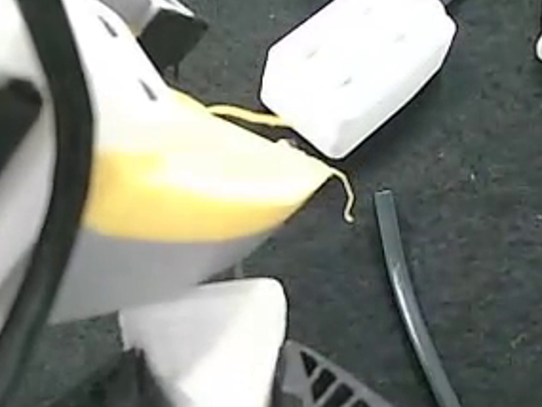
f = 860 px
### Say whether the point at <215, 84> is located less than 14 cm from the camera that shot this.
no

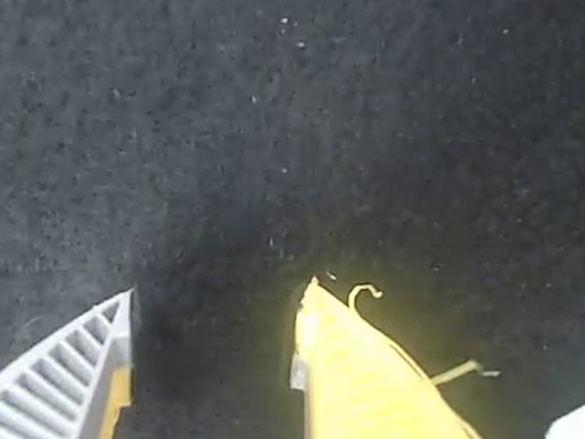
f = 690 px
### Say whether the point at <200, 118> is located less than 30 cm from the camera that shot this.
yes

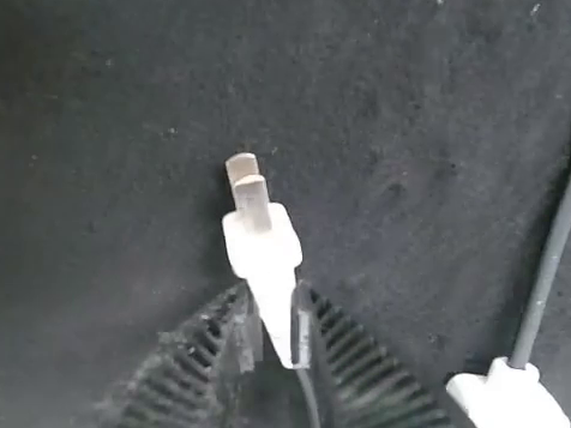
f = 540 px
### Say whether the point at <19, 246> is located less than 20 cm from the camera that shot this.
yes

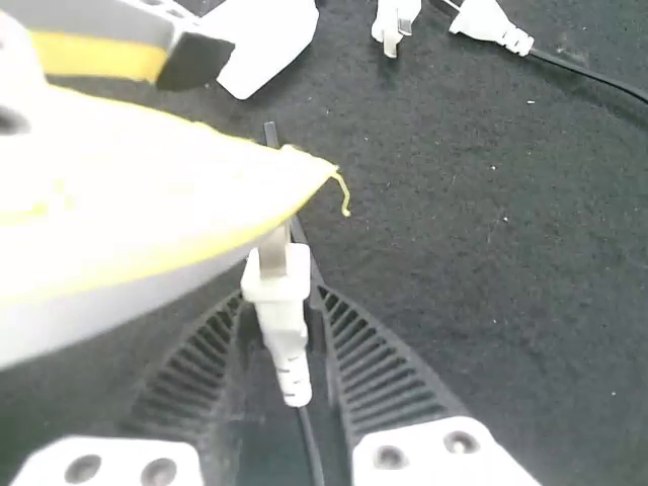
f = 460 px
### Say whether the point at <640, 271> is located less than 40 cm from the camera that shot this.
yes

